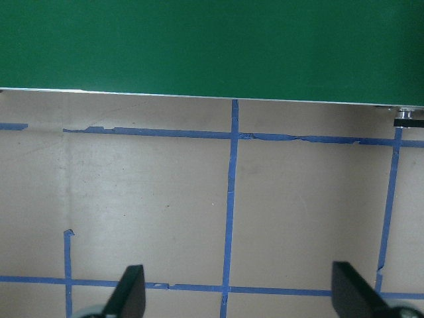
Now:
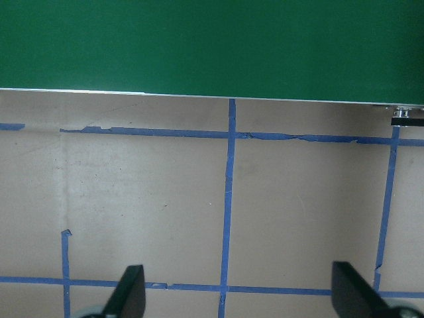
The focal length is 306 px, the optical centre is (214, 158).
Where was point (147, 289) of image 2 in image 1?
[148, 290]
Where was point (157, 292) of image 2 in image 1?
[159, 292]
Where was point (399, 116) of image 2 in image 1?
[402, 117]
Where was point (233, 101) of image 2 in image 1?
[236, 101]
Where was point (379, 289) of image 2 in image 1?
[381, 290]
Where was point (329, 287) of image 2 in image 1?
[329, 288]
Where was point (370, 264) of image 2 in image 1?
[372, 265]
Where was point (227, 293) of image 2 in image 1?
[229, 293]
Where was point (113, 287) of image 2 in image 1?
[114, 287]
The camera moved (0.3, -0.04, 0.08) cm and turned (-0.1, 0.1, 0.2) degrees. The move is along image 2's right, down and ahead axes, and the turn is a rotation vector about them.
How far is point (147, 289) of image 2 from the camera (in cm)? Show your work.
In image 1: (148, 290)
Lens distortion: small
With the camera's turn undone = (148, 290) rotated by (0.1, -0.1, -0.2) degrees = (148, 290)
Shift in x = 148 − 147 = 1 px, too small to triangulate
Estimated depth ≈ 48.2 cm
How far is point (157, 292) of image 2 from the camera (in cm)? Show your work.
In image 1: (159, 292)
Lens distortion: small
With the camera's turn undone = (159, 292) rotated by (0.1, -0.1, -0.2) degrees = (159, 292)
Shift in x = 159 − 157 = 2 px, too small to triangulate
Estimated depth ≈ 48.2 cm
